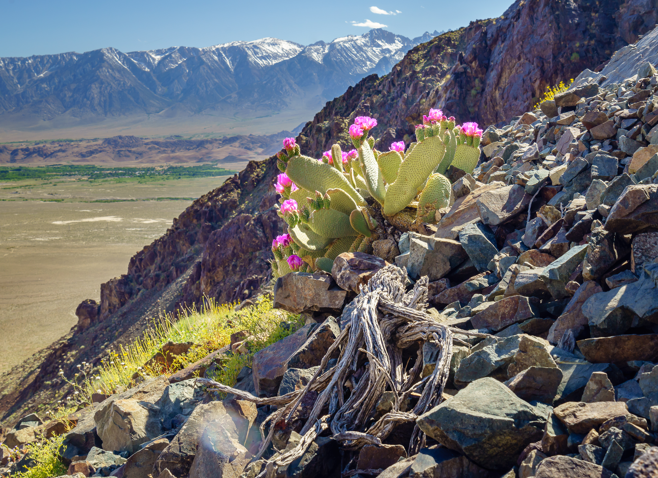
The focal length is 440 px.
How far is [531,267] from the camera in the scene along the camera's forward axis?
281cm

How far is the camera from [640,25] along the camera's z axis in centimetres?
1480

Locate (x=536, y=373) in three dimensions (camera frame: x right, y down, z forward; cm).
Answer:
(84, 55, 179)

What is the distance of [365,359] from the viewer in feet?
7.86

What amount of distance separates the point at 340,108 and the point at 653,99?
29.9 meters

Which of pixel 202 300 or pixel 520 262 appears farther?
pixel 202 300

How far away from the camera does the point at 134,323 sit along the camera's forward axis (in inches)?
912

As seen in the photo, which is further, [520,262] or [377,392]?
[520,262]

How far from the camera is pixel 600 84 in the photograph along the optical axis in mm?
7020

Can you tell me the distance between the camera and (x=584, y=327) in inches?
80.4

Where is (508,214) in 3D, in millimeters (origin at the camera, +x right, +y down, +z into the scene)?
(1524, -207, 3727)

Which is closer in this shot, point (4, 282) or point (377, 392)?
point (377, 392)

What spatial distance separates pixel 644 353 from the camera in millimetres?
1794

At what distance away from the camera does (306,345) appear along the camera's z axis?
296 cm

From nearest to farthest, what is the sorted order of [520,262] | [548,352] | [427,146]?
[548,352]
[520,262]
[427,146]

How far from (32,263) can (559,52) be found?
4852 cm

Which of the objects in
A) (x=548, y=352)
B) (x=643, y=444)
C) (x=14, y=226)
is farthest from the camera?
(x=14, y=226)

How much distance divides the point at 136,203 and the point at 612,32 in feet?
244

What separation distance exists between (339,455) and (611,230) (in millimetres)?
1746

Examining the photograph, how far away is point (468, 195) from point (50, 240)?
59.3 metres

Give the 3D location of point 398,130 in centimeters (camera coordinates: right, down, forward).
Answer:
(363, -570, 2308)

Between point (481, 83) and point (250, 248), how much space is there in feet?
45.0

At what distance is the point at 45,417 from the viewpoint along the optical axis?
14.9m
